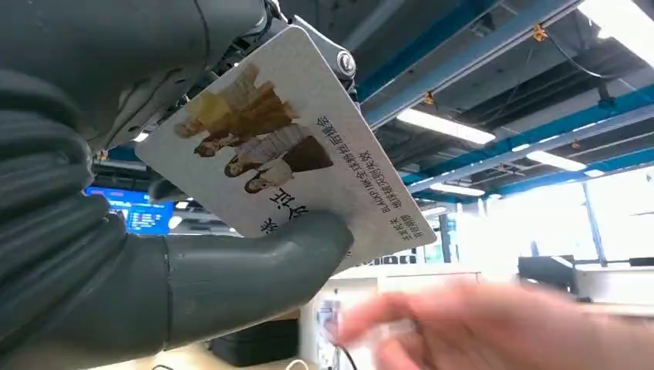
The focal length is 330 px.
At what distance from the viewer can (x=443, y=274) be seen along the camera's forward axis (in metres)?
0.484

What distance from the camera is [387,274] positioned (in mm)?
452

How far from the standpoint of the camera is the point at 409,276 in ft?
1.513
